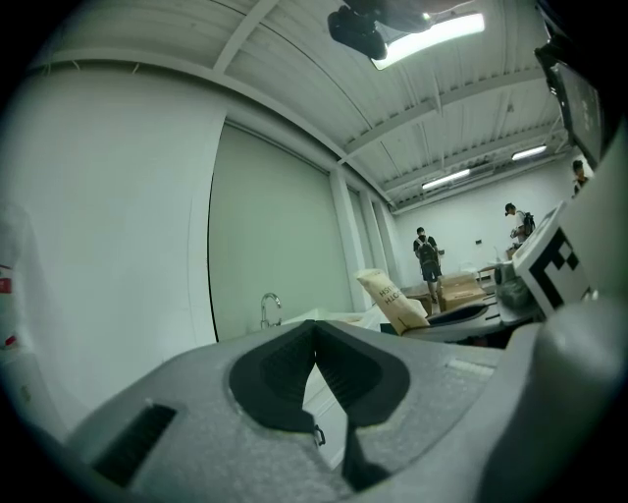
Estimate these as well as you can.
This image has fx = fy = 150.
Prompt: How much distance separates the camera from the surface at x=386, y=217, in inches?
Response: 132.7 inches

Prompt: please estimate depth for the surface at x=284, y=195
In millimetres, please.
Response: 1338 millimetres

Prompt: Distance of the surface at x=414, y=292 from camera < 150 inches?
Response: Yes

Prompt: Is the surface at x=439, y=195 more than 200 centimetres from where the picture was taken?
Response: Yes

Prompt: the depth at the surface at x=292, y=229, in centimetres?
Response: 132.5 centimetres

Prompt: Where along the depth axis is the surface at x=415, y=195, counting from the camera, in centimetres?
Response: 385.7 centimetres

